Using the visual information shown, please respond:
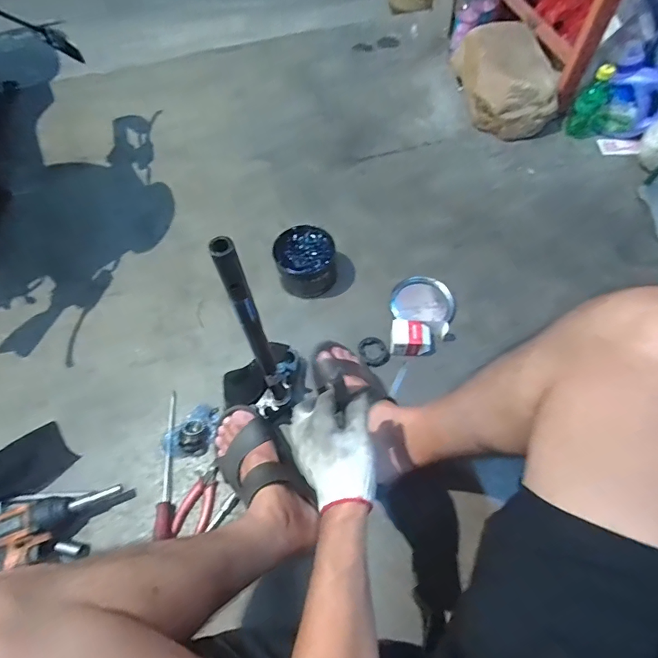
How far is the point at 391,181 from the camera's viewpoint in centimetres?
108.2

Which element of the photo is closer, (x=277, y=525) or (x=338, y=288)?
(x=277, y=525)

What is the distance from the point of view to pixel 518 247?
3.021ft

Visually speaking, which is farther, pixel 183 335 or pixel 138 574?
pixel 183 335

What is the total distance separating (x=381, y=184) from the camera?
108.9 centimetres

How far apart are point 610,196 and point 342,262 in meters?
0.71

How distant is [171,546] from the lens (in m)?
0.41

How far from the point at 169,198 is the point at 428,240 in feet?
2.21

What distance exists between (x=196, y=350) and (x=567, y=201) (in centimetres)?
95.8

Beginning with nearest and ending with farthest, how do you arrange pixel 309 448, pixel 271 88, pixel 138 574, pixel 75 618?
pixel 75 618 < pixel 138 574 < pixel 309 448 < pixel 271 88

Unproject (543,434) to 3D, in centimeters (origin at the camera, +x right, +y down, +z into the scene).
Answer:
(17.9, 8.8, 34.3)

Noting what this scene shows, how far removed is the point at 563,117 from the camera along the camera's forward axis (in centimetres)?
115.0

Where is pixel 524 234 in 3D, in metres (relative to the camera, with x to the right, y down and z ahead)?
(0.452, -0.219, 0.954)

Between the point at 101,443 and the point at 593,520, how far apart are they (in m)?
0.77

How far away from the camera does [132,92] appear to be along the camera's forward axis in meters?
1.31

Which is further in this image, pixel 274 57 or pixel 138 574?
pixel 274 57

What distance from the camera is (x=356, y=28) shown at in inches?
59.27

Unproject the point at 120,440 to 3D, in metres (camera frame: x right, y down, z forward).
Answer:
(-0.383, 0.205, 0.758)

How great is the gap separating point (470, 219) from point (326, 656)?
92.0 centimetres

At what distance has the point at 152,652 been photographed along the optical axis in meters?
0.30

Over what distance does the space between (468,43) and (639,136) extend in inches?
20.57

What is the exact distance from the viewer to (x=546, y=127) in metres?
1.14

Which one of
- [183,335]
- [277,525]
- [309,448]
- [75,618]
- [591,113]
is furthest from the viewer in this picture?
[591,113]
